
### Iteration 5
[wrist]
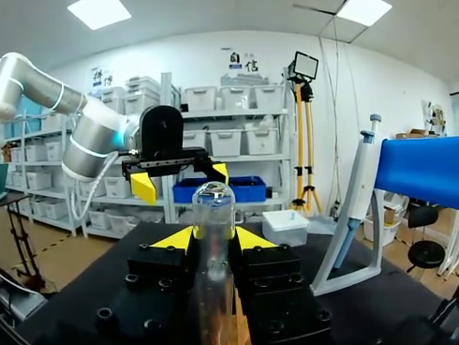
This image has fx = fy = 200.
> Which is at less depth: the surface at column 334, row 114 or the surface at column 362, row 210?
the surface at column 362, row 210

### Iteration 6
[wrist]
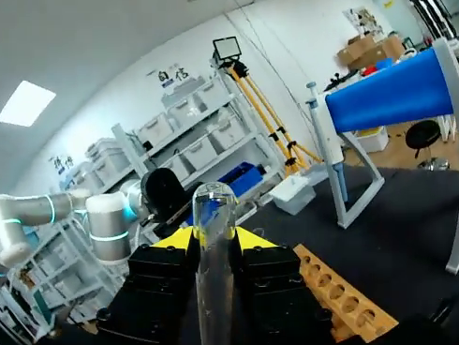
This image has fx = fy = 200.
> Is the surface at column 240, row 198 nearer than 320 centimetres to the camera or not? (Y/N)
Y
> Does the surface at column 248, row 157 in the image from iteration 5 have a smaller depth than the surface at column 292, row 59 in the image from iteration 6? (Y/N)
Y
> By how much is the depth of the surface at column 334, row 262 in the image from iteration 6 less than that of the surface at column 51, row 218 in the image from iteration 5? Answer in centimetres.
158 centimetres
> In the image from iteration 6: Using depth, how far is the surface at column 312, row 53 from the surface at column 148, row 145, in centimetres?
approximately 273 centimetres
